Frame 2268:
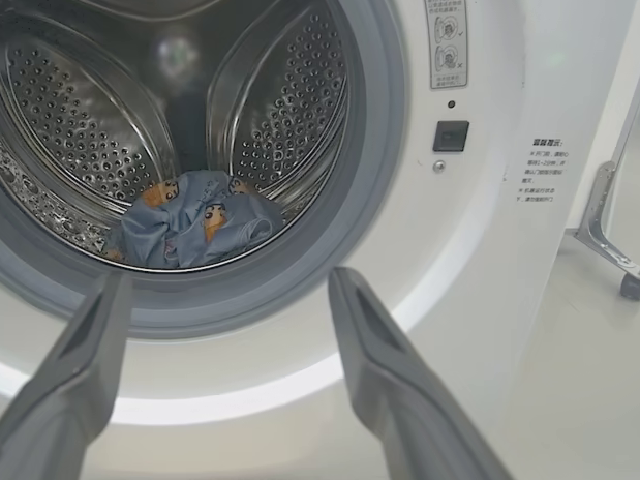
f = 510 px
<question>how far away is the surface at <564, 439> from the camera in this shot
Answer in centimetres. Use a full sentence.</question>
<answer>The distance from the camera to the surface at <564, 439> is 83.3 cm.</answer>
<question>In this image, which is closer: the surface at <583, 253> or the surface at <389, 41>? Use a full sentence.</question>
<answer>The surface at <583, 253> and the surface at <389, 41> differ in depth, and the closer of them is the surface at <389, 41>.</answer>
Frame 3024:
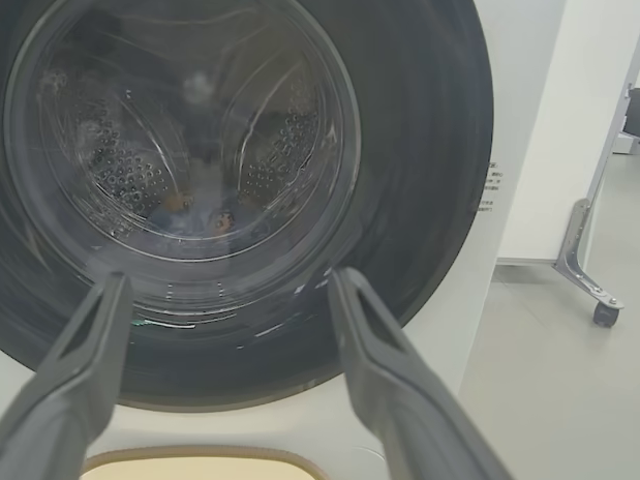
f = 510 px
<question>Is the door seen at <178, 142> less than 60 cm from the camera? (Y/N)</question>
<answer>Y</answer>
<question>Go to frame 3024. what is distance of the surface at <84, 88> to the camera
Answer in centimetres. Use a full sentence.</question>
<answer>Seen from the camera, the surface at <84, 88> lies at a depth of 37.5 cm.</answer>
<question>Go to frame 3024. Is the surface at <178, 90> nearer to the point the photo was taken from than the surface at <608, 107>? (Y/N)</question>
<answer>Y</answer>
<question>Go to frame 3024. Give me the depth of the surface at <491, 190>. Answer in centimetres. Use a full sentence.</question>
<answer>The camera is separated from the surface at <491, 190> by 44.6 cm.</answer>
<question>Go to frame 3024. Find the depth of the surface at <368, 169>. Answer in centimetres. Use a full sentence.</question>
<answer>Seen from the camera, the surface at <368, 169> lies at a depth of 40.1 cm.</answer>
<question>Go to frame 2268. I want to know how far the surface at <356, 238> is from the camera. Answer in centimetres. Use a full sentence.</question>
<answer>The surface at <356, 238> sits 36.0 cm from the camera.</answer>
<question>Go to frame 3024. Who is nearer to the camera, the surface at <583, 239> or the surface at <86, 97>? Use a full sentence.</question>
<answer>Between the surface at <583, 239> and the surface at <86, 97>, the one more in the foreground is the surface at <86, 97>.</answer>
